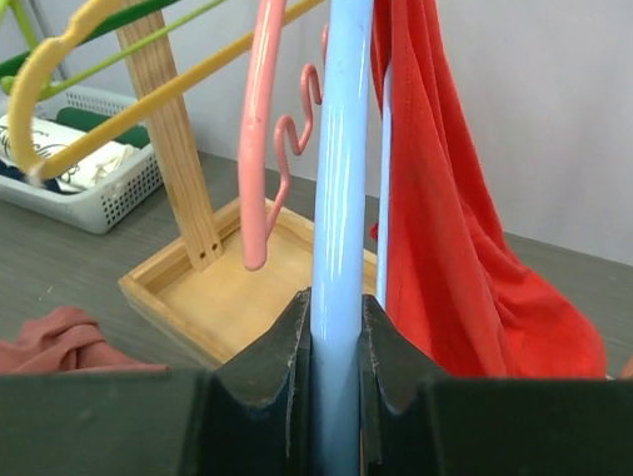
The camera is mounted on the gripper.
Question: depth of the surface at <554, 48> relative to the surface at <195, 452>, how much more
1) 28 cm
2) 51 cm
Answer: 2) 51 cm

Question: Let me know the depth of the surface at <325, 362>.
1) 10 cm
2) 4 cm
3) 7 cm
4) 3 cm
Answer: 1) 10 cm

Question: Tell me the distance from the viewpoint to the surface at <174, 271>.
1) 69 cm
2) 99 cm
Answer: 1) 69 cm

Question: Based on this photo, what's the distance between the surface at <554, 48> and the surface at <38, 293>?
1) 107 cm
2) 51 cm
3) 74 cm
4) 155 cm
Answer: 3) 74 cm

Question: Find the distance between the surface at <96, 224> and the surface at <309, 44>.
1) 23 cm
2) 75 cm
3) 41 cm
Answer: 3) 41 cm

